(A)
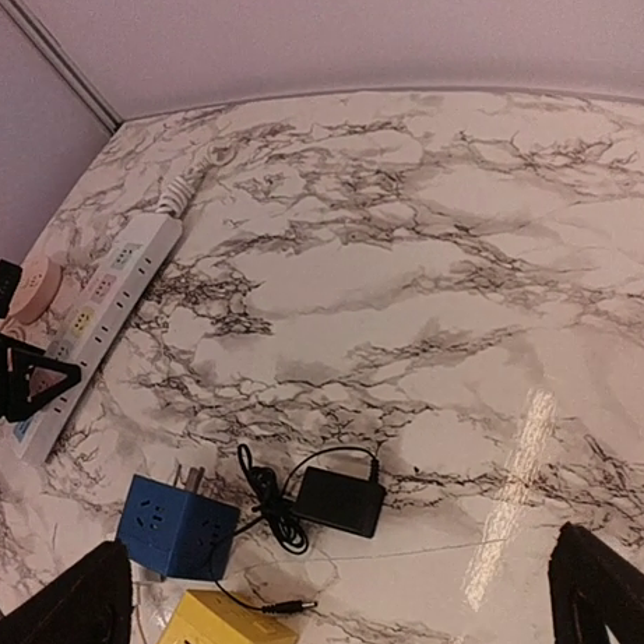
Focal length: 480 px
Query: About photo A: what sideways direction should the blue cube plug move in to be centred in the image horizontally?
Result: right
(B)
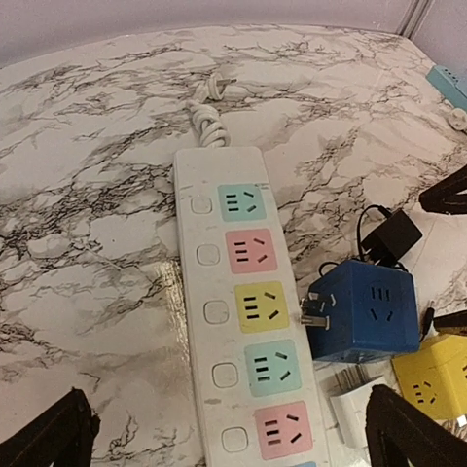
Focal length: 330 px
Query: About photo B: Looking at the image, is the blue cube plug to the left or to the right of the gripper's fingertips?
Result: right
